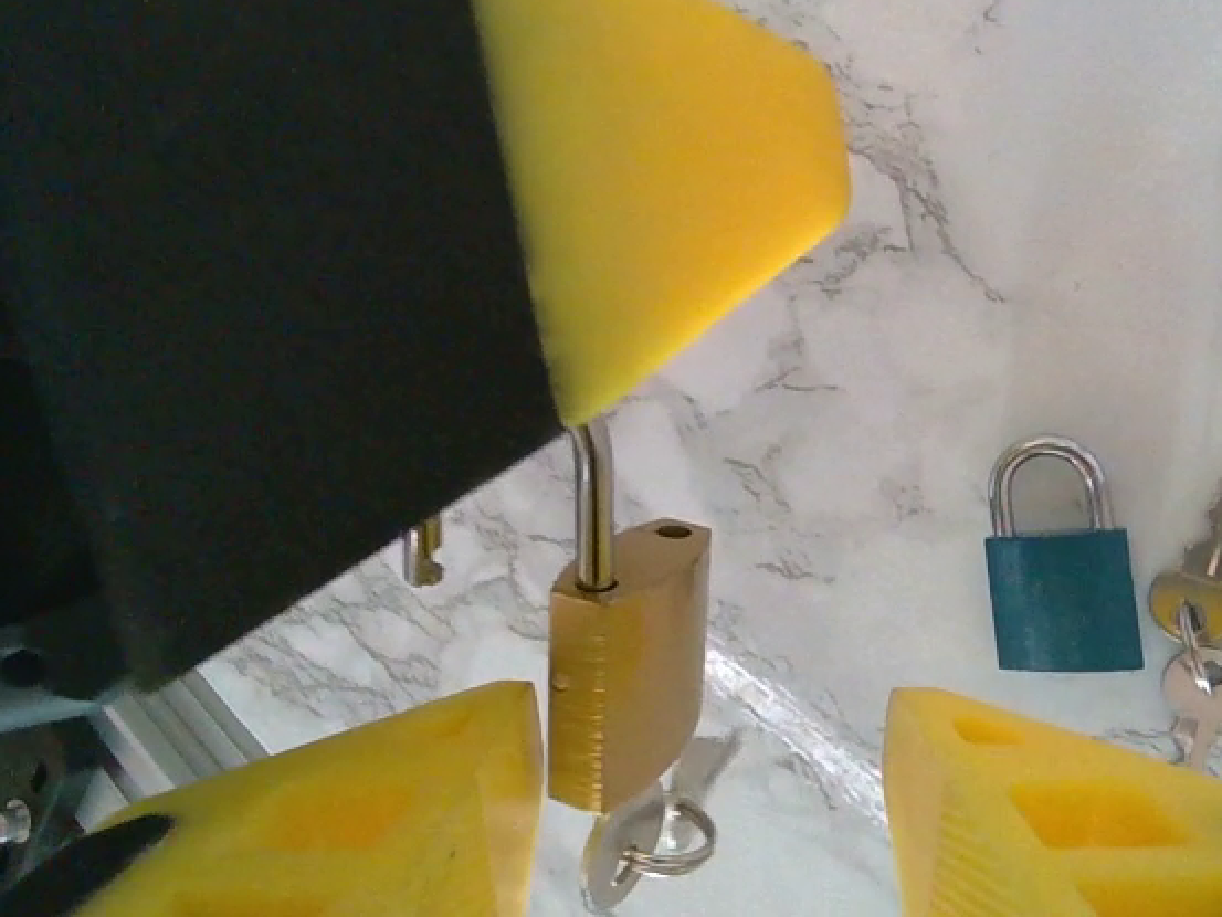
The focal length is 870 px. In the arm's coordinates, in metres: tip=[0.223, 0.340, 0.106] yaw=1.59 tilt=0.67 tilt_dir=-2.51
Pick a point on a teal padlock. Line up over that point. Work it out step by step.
Teal padlock: at (1064, 584)
Spot straight below the gripper: (904, 613)
Gap right in the picture ≈ 0.031 m
Gap up in the picture ≈ 0.007 m
Picture right, in the arm's axes = (cos(yaw), sin(yaw)) = (cos(1.59), sin(1.59)) = (-0.019, 1.000)
Picture up, in the arm's axes = (-sin(yaw), cos(yaw)) = (-1.000, -0.019)
Move = gap right · picture right + gap up · picture up = 0.031 · (-0.019, 1.000) + 0.007 · (-1.000, -0.019) = (-0.008, 0.031) m
New position = tip + move = (0.223, 0.340) + (-0.008, 0.031) = (0.215, 0.371) m
Distance to move = √((-0.008)² + 0.031²) = 0.032 m
Already lined up (within 0.02 m)? 0.032 ≥ 0.02, so no
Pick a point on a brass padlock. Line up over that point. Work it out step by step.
Brass padlock: at (630, 597)
Spot straight below the gripper: (904, 613)
Gap right in the picture ≈ -0.005 m
Gap up in the picture ≈ 0.014 m
Picture right, in the arm's axes = (cos(yaw), sin(yaw)) = (cos(1.59), sin(1.59)) = (-0.019, 1.000)
Picture up, in the arm's axes = (-sin(yaw), cos(yaw)) = (-1.000, -0.019)
Move = gap right · picture right + gap up · picture up = -0.005 · (-0.019, 1.000) + 0.014 · (-1.000, -0.019) = (-0.014, -0.005) m
New position = tip + move = (0.223, 0.340) + (-0.014, -0.005) = (0.209, 0.335) m
Distance to move = √((-0.014)² + (-0.005)²) = 0.015 m
Already lined up (within 0.02 m)? 0.015 < 0.02, so yes
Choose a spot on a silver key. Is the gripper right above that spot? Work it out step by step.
Silver key: at (1205, 717)
Spot straight below the gripper: (904, 613)
Gap right in the picture ≈ 0.053 m
Gap up in the picture ≈ -0.015 m
Picture right, in the arm's axes = (cos(yaw), sin(yaw)) = (cos(1.59), sin(1.59)) = (-0.019, 1.000)
Picture up, in the arm's axes = (-sin(yaw), cos(yaw)) = (-1.000, -0.019)
Move = gap right · picture right + gap up · picture up = 0.053 · (-0.019, 1.000) + (-0.015) · (-1.000, -0.019) = (0.014, 0.053) m
New position = tip + move = (0.223, 0.340) + (0.014, 0.053) = (0.237, 0.393) m
Distance to move = √(0.014² + 0.053²) = 0.055 m
Lined up (within 0.02 m)? 0.055 ≥ 0.02, so no
